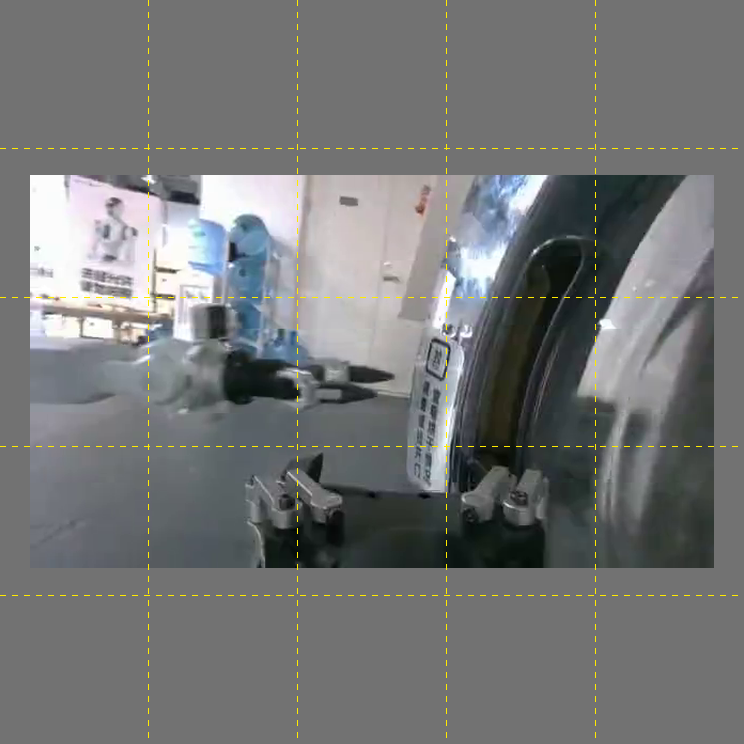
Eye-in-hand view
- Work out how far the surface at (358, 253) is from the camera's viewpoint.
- Roughly 11.6 feet.
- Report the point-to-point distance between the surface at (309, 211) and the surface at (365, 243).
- About 2.0 feet, straight-line.
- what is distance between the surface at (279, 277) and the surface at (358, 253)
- I'd say 2.7 feet.
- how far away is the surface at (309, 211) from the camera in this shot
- About 11.4 feet from the camera.
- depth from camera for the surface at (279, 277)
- The depth is 11.4 feet.
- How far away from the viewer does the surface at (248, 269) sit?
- I'd estimate 10.4 feet.
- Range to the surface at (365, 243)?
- Looks like 11.6 feet.
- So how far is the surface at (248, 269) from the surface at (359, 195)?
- Approximately 4.4 feet.
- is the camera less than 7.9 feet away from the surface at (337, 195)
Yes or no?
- No.
